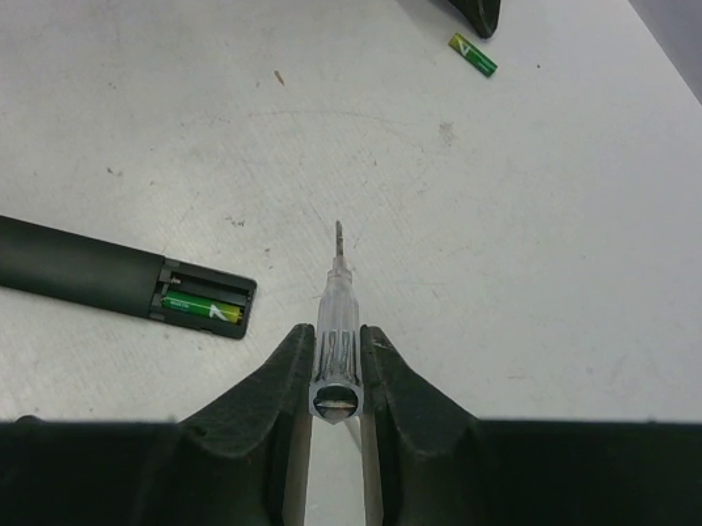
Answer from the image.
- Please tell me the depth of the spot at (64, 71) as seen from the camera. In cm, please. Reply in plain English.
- 32.2 centimetres or so.
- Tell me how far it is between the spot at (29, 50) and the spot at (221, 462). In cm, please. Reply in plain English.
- Around 36.8 centimetres, point to point.
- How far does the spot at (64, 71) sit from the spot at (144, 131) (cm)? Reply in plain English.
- 6.2 centimetres or so.
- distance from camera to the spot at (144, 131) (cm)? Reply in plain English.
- Roughly 32.5 centimetres.
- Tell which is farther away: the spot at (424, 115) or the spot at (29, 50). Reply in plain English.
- The spot at (424, 115) sits farther back.
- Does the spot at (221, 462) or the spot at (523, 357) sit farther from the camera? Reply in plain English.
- That would be the spot at (523, 357).
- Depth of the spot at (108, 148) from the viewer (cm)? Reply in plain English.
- It's 31.6 centimetres away.
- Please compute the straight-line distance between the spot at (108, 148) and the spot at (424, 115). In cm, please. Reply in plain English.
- Roughly 22.1 centimetres.
